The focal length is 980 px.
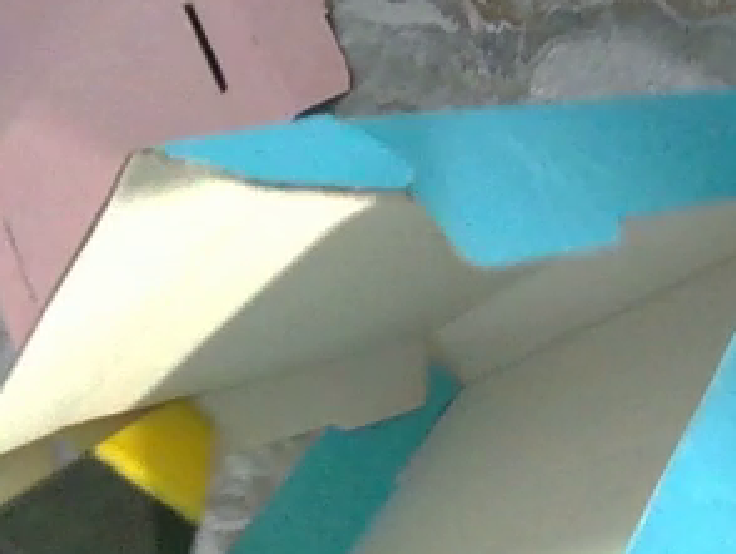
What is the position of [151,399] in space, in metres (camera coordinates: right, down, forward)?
(-0.057, 0.033, 0.276)

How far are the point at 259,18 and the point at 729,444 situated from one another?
34.0 centimetres

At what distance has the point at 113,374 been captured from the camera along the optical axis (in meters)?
0.228

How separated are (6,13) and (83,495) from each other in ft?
1.420

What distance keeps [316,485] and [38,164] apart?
0.315 metres

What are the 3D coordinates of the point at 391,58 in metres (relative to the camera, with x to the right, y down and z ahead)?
(0.011, -0.088, 0.399)

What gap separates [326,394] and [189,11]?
0.747ft

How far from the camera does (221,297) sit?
19.2 centimetres

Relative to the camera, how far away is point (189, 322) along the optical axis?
0.204 m

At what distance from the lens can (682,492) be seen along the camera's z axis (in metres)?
0.133

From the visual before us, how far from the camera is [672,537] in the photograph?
0.426 feet

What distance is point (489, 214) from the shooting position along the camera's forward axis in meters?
0.134

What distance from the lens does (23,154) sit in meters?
0.572

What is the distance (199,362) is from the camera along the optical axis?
0.245 m

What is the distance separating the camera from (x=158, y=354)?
0.736 ft

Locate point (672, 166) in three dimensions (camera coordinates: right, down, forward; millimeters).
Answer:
(50, -18, 156)
